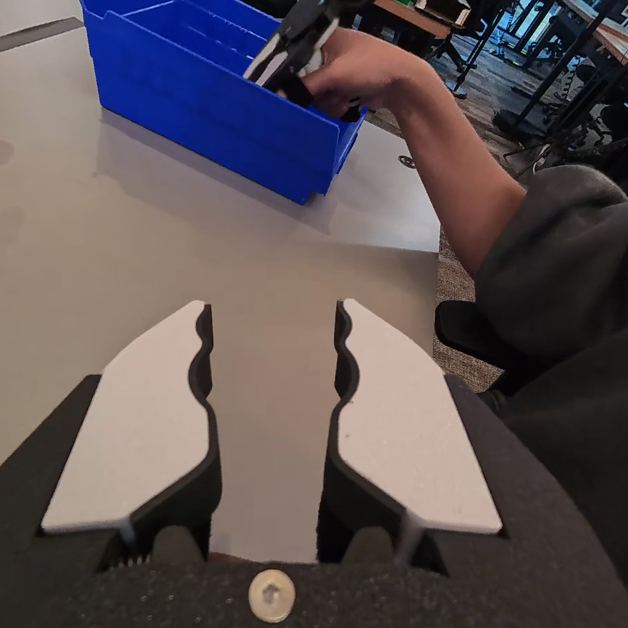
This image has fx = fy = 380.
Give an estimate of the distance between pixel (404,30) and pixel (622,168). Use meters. 1.839
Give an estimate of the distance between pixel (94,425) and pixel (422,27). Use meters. 1.773
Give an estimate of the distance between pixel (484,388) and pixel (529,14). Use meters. 6.523
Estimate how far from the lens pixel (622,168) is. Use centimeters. 260.3
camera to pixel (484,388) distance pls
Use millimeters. 680
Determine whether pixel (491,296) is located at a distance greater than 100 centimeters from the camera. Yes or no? no
